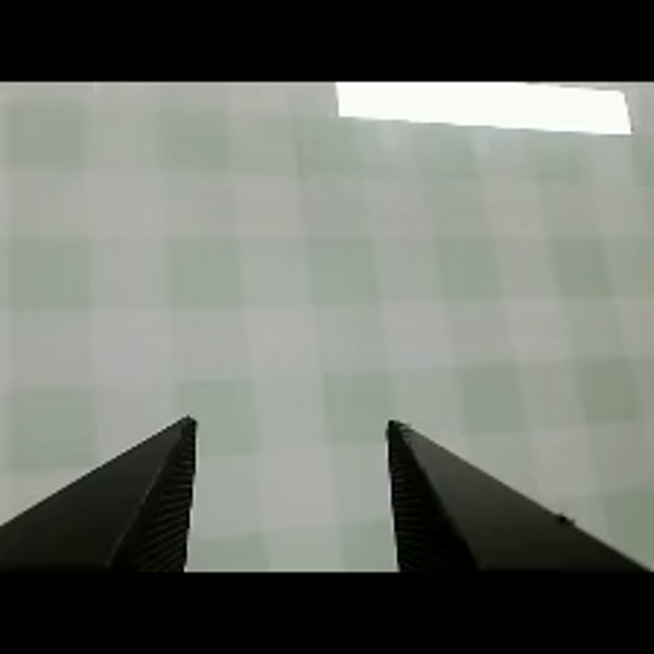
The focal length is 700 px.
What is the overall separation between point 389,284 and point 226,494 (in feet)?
0.49

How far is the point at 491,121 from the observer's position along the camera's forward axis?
1.471 ft

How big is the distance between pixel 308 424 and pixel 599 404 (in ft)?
0.59

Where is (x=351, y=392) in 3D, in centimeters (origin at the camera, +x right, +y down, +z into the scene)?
(2.5, 2.9, 37.9)

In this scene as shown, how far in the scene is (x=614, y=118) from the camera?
0.48 metres

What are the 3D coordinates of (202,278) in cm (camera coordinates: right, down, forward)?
(-5.4, -3.2, 37.3)

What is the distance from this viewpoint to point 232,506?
13.70 inches

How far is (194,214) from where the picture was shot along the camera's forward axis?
380mm

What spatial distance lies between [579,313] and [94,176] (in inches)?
11.58

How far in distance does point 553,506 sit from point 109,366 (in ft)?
0.83

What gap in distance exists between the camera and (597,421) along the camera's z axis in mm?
414

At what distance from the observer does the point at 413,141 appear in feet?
1.41

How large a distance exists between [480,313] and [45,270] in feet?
0.79

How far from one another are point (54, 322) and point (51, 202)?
0.210ft

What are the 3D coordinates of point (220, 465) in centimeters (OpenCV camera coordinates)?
(-4.2, 6.4, 35.2)

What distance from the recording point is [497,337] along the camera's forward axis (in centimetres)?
41.1

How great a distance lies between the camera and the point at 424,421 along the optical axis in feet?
1.26

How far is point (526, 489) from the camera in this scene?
0.39 m
